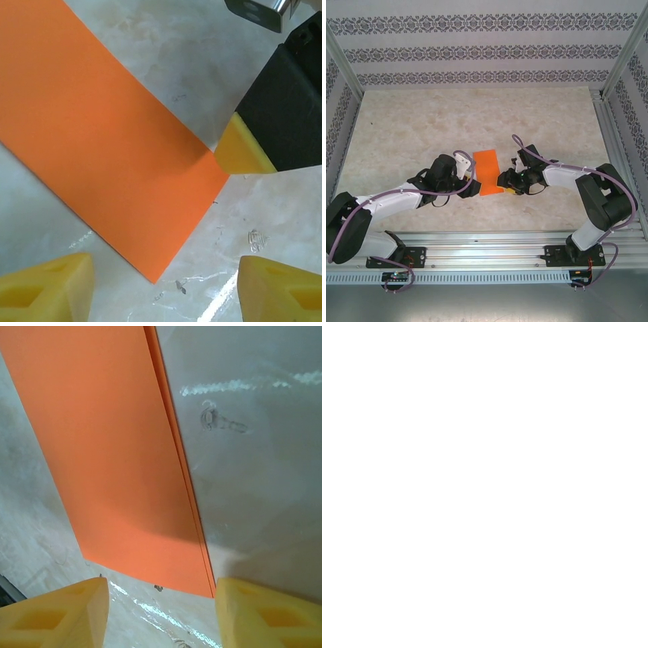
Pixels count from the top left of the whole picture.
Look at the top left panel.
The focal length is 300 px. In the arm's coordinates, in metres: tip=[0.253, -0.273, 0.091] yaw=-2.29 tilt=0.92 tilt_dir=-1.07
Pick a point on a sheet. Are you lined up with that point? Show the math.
Sheet: pixel (80, 122)
Where the gripper would land if it went straight down: (107, 273)
Error right in the image ≈ -0.024 m
Error up in the image ≈ 0.087 m
Image right, in the arm's axes = (cos(yaw), sin(yaw)) = (cos(-2.29), sin(-2.29)) = (-0.659, -0.752)
Image up, in the arm's axes = (-sin(yaw), cos(yaw)) = (0.752, -0.659)
Move = error right · image right + error up · image up = -0.024 · (-0.659, -0.752) + 0.087 · (0.752, -0.659) = (0.081, -0.039) m
Goal = tip + move = (0.253, -0.273) + (0.081, -0.039) = (0.334, -0.312) m
Distance to move = √(0.081² + (-0.039)²) = 0.090 m
Lined up (within 0.02 m)? 0.090 ≥ 0.02, so no
